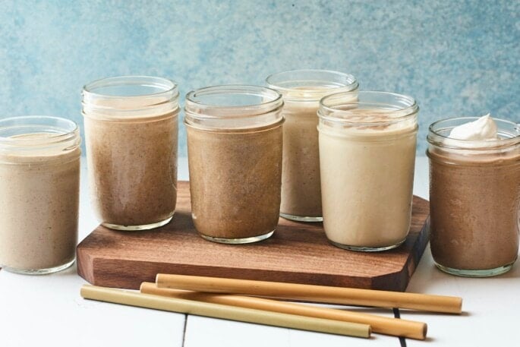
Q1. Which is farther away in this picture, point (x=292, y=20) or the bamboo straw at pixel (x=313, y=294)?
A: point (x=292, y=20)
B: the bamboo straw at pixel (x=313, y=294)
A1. A

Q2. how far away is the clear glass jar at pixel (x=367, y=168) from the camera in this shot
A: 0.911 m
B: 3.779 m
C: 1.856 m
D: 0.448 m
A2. A

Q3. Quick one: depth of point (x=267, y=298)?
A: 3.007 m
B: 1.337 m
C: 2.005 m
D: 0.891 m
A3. D

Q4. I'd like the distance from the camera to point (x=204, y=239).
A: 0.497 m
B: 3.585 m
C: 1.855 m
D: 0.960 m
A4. D

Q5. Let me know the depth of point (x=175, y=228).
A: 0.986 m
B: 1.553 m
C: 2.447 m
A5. A

